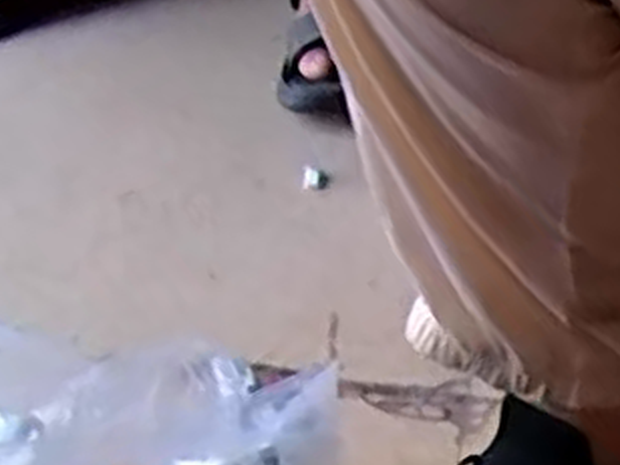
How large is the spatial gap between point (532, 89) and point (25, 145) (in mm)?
624

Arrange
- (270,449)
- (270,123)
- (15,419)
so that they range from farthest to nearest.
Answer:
(270,123)
(15,419)
(270,449)

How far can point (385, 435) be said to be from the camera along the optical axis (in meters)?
0.671

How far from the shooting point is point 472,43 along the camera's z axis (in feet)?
1.258

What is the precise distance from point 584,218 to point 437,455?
0.251 m

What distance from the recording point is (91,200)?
87.7 cm

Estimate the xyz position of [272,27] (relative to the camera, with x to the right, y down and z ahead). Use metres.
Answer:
(-0.034, -0.187, 1.063)

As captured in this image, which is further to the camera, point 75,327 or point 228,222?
point 228,222

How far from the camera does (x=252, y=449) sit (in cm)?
48.9

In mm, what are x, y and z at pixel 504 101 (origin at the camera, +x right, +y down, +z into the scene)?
(66, -45, 398)

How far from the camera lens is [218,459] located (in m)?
0.491

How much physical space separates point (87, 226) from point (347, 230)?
18.8cm

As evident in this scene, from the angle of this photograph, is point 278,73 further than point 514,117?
Yes

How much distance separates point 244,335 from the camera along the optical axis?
74.5cm

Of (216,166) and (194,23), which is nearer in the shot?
(216,166)

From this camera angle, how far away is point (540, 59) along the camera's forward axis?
1.264 ft

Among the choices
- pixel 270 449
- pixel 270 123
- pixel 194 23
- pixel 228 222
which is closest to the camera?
pixel 270 449

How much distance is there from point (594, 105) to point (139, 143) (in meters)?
0.588

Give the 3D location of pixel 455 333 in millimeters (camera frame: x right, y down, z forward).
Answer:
(62, 43, 495)

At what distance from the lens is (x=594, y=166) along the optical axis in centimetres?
43.0

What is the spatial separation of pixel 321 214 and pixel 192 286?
12.5 cm

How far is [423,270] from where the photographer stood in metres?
0.493

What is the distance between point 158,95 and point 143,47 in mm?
89
